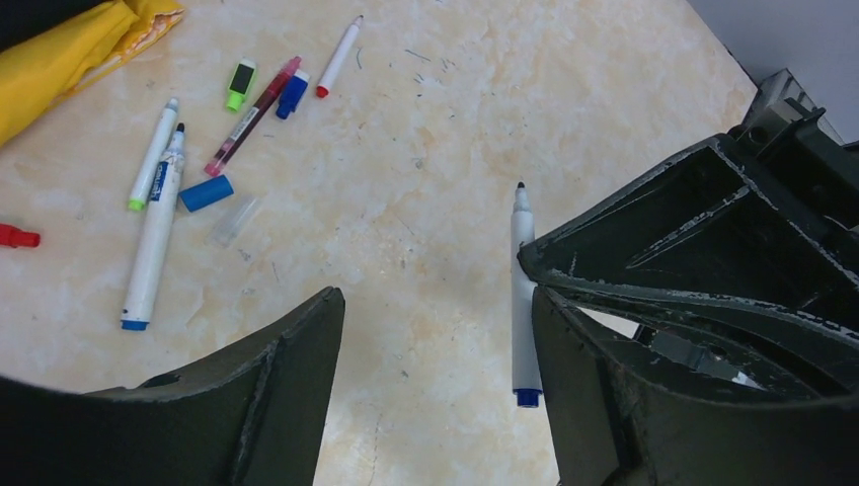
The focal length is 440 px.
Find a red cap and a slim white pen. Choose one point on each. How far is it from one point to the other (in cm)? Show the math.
Red cap: pixel (16, 238), depth ~ 24.9 cm
Slim white pen: pixel (138, 306), depth ~ 26.2 cm
Gap across the image ~ 7.3 cm
Depth gap = 26.2 - 24.9 = 1.3 cm
Straight-line distance = sqrt(gap across the image**2 + depth gap**2) = sqrt(7.3**2 + 1.3**2) = 7.4 cm
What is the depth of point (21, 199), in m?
0.260
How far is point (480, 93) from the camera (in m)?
0.407
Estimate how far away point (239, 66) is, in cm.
31.3
